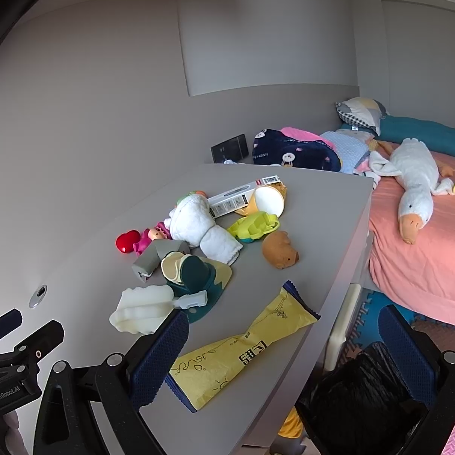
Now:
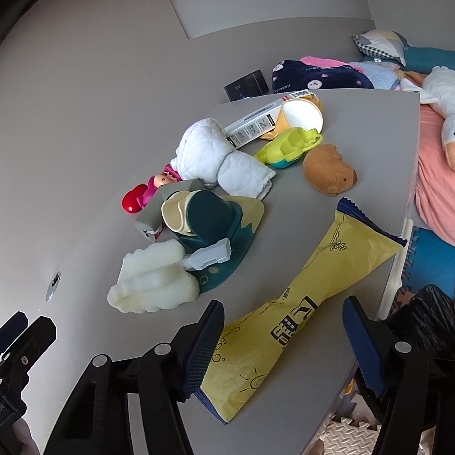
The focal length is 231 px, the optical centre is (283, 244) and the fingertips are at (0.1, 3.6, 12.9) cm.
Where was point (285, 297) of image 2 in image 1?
[246, 337]
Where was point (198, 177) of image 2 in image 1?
[185, 240]
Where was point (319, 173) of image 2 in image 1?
[271, 253]
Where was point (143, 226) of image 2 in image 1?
[139, 269]
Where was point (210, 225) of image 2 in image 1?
[194, 279]
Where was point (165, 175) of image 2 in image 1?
[158, 230]
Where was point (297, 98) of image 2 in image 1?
[267, 184]
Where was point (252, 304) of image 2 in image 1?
[220, 336]
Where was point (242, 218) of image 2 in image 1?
[215, 277]
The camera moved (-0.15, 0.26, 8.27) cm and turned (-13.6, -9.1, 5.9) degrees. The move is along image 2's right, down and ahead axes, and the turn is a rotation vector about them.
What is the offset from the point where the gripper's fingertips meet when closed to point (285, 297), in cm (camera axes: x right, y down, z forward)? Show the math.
Same point in image 1: (246, 337)
Lens distortion: too large to triangulate
Depth ≈ 12.4 cm
Right of the camera = (x − centre x) × depth / focal length = (285 − 283) × 12.4 / 231 = 0.1 cm
Down from the camera = (y − centre y) × depth / focal length = (297 − 244) × 12.4 / 231 = 2.8 cm
From the fingertips = (right, down, depth) − fingertips = (0.1, 2.8, 12.4) − (0.1, 3.6, 12.9) = (0.0, -0.8, -0.5) cm
Would closing now pinch that exact spot? yes
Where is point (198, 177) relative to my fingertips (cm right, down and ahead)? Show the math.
Same point in image 1: (185, 240)
Lens distortion: small
Corrected for the turn = (185, 240) rotated by (13.6, 9.1, -5.9) degrees = (221, 194)
Parallax in x = 221 − 198 = 23 px
Pixels from centre = 221 − 283 = -62 px
Depth = (focal length × move right − pixels from centre × move ahead) / parallax = (231 × (-0.15) − (-62) × 8.27) / 23 = (-34.65 − (-512.74)) / 23 = 478.09 / 23 = 20.8 cm
Right of the camera ≈ -8.3 cm
Down from the camera ≈ -6.5 cm
From the fingertips = (right, down, depth) − fingertips = (-8.3, -6.5, 20.8) − (0.1, 3.6, 12.9) = (-8.4, -10.1, 7.9) cm
Would closing now pinch that exact spot? no
